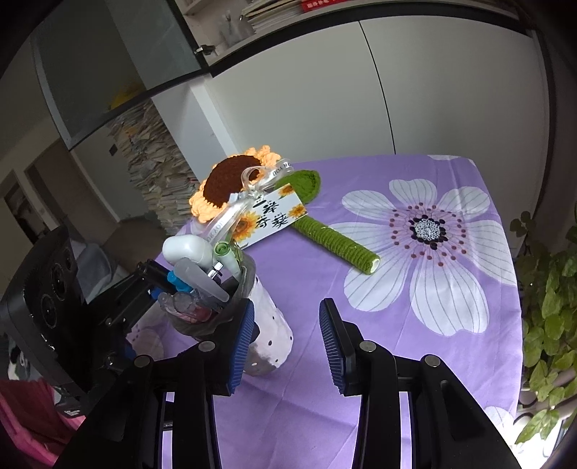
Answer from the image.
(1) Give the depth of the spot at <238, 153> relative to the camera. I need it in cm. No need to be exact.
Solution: around 76 cm
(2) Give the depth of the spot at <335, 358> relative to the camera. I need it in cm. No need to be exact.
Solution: around 8 cm
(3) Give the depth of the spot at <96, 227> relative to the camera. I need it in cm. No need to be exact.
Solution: around 266 cm
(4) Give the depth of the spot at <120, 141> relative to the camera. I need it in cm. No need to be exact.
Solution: around 103 cm
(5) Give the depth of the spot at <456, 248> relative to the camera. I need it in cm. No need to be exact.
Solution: around 19 cm
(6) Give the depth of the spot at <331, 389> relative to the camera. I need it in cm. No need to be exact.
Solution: around 15 cm
